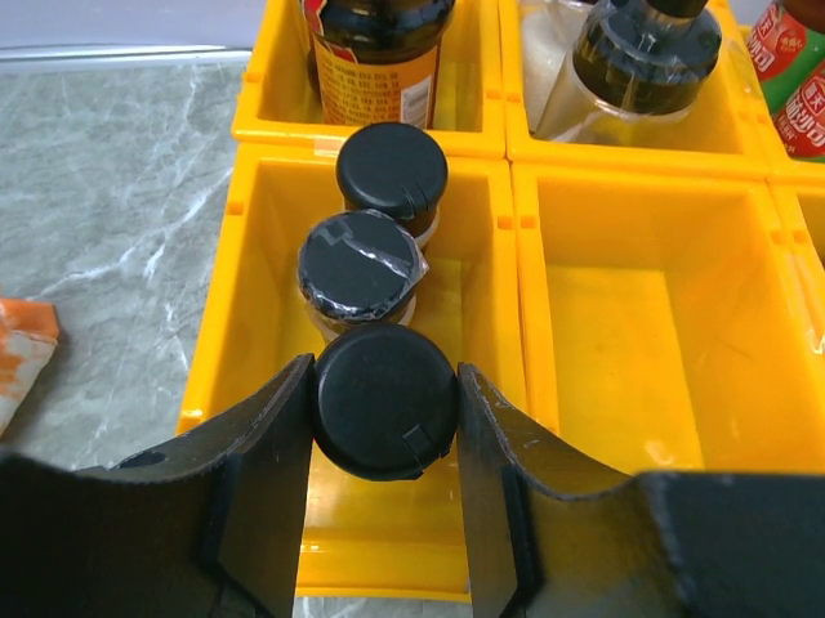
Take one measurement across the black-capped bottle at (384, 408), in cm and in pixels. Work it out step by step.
Real size ~ 4.1 cm
Edge pixels: (384, 319), (384, 480)
Size in pixels = 480 - 319 = 161 px
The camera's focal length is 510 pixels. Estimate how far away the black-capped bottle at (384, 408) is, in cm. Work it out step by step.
Depth = focal length * real size / size in pixels = 510 * 4.1 / 161 = 13.0 cm
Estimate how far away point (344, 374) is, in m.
0.130
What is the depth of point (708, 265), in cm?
25.4
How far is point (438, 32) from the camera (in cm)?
21.1
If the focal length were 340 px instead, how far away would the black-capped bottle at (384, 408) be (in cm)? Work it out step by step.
Depth = focal length * real size / size in pixels = 340 * 4.1 / 161 = 8.7 cm
